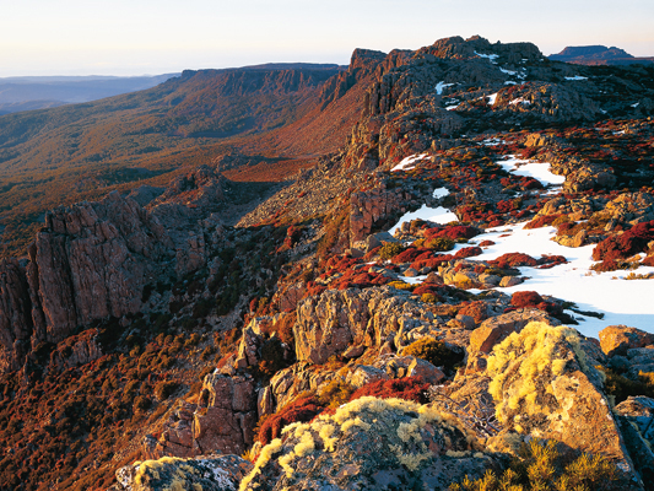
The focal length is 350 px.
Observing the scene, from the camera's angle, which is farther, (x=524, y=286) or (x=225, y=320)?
(x=225, y=320)

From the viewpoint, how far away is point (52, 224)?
155 ft

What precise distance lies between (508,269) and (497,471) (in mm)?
18997

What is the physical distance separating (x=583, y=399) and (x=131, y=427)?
3666cm

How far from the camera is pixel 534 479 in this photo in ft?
18.9

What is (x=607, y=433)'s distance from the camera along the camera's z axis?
605cm

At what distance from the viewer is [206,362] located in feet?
121

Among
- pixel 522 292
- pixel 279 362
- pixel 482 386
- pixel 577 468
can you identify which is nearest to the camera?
pixel 577 468

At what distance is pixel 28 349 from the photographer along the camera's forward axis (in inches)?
1770

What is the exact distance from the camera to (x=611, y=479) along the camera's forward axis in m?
5.52

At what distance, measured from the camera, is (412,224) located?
124 feet

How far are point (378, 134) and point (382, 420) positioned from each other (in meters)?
78.5

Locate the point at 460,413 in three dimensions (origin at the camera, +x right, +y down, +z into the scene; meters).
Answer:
(3.14, 3.93, 8.15)

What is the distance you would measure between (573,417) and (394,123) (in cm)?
7242

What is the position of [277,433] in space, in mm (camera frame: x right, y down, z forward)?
(-1743, 6711, 12408)

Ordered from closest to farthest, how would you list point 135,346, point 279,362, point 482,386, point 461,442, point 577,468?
point 577,468 → point 461,442 → point 482,386 → point 279,362 → point 135,346

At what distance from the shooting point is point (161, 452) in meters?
20.3

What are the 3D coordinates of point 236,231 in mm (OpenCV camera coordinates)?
(-15352, -2386, 59026)

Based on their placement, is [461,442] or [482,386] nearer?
[461,442]

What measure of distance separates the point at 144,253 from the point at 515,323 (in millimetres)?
52094

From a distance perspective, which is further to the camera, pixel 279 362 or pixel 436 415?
pixel 279 362

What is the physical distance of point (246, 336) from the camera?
76.6 ft

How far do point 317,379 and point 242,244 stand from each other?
4103 centimetres
